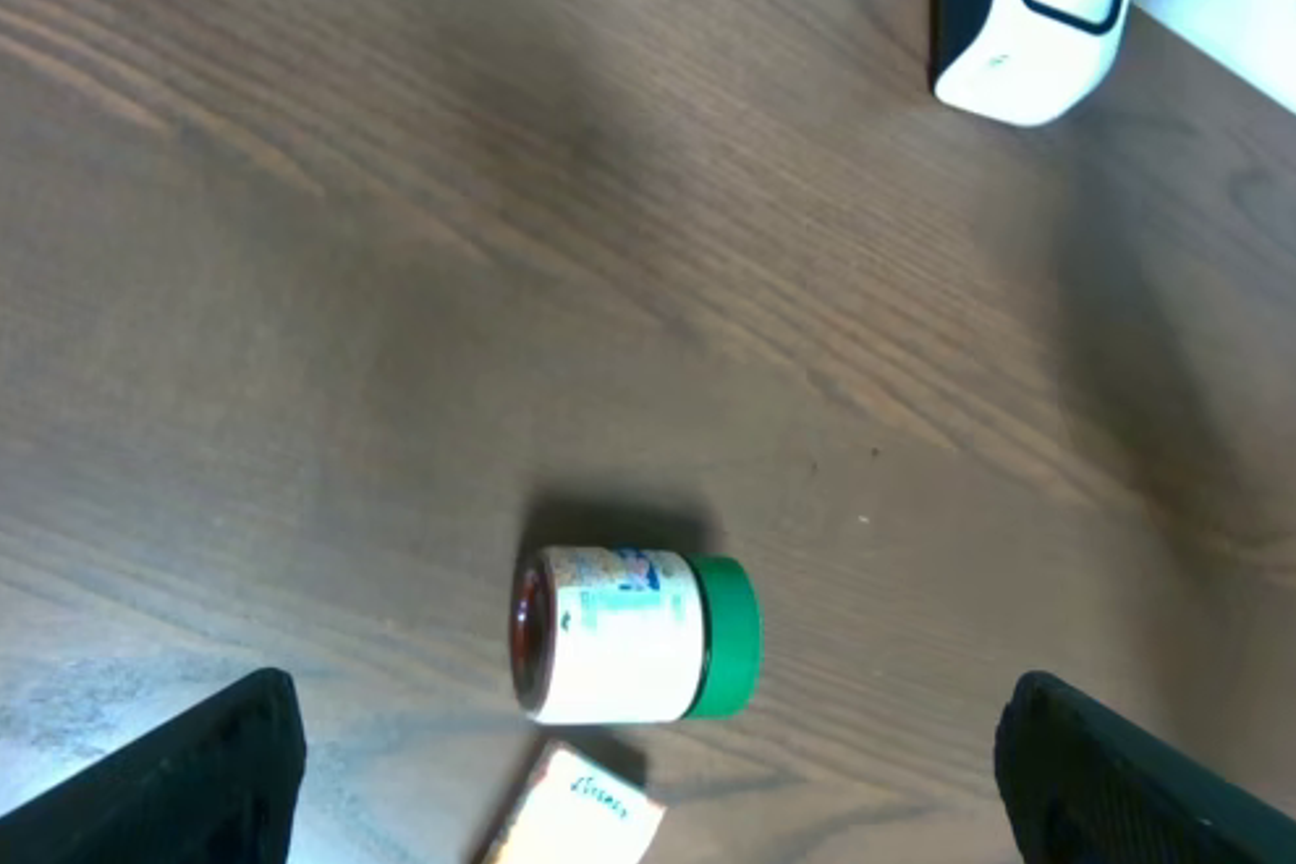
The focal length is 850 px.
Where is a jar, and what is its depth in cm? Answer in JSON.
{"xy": [634, 621], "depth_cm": 30.8}
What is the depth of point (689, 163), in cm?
42.1
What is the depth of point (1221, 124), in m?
0.593
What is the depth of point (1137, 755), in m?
0.073
